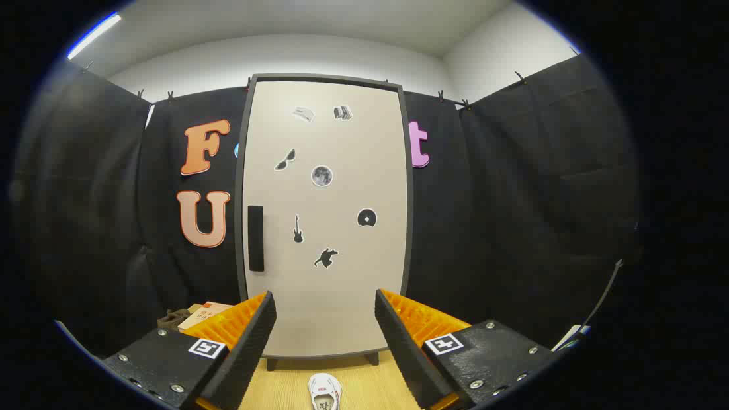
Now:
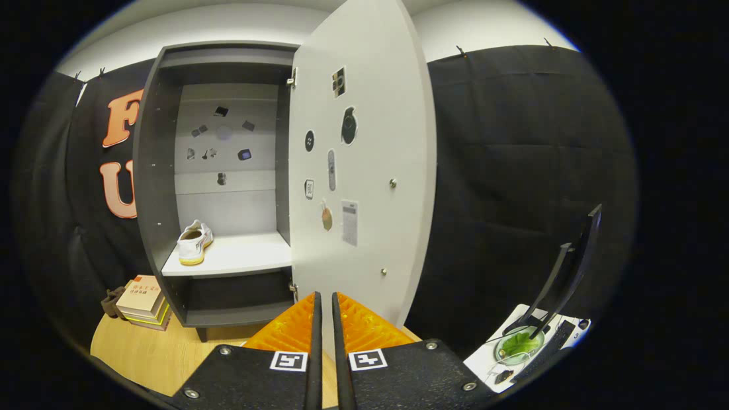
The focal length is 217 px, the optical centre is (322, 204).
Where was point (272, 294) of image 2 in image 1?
hidden
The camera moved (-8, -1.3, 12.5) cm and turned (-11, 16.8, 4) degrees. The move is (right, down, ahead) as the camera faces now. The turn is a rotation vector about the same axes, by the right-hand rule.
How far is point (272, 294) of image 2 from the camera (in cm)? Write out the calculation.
Match in image 1: hidden, so can't triangulate
Depth by eye ≈ 59.7 cm
